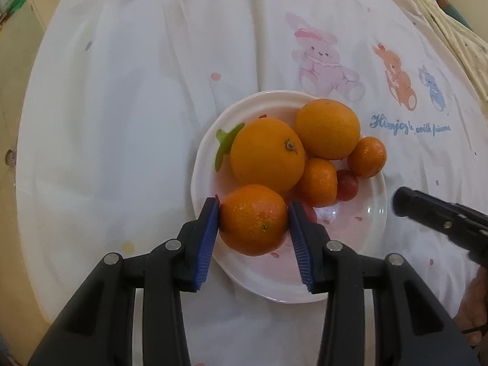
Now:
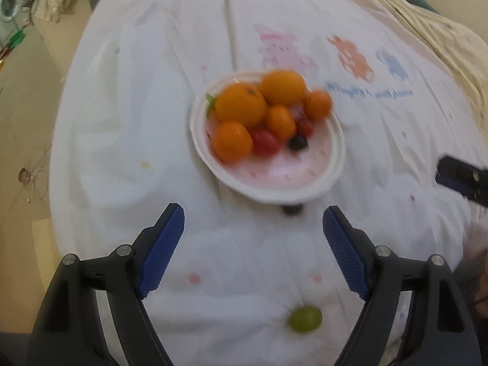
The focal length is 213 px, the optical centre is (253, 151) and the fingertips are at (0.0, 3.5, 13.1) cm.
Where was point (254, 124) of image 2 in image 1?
[286, 189]
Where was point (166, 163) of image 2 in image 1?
[157, 242]
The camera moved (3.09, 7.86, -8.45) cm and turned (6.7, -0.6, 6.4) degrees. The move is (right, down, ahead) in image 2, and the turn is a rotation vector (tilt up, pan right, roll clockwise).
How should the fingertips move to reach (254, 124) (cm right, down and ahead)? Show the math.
Same point in image 1: (286, 189)
Lens distortion: small
Corrected for the turn = (286, 189) rotated by (-6.7, 0.6, -6.4) degrees = (295, 211)
Parallax in y = 211 - 124 = 87 px
Pixels from centre = 211 - 151 = 60 px
Depth = (focal length × move down - pixels from centre × move ahead) / parallax = (213 × 7.86 - 60 × (-8.45)) / 87 = (1674.18 - (-507)) / 87 = 2181.18 / 87 = 25.1 cm
Right of the camera = (x - centre x) × depth / focal length = (254 - 253) × 25.1 / 213 = 0.1 cm
Down from the camera = (y - centre y) × depth / focal length = (124 - 151) × 25.1 / 213 = -3.2 cm
From the fingertips = (right, down, depth) - fingertips = (0.1, -3.2, 25.1) - (0.0, 3.5, 13.1) = (0.1, -6.7, 12.0) cm
Between the fingers? no
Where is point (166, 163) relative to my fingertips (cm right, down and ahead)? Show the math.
Same point in image 1: (157, 242)
Lens distortion: too large to triangulate
Depth ≈ 20.7 cm
Right of the camera ≈ -8.9 cm
Down from the camera ≈ 1.2 cm
From the fingertips = (right, down, depth) - fingertips = (-8.9, 1.2, 20.7) - (0.0, 3.5, 13.1) = (-8.9, -2.3, 7.6) cm
Between the fingers? no
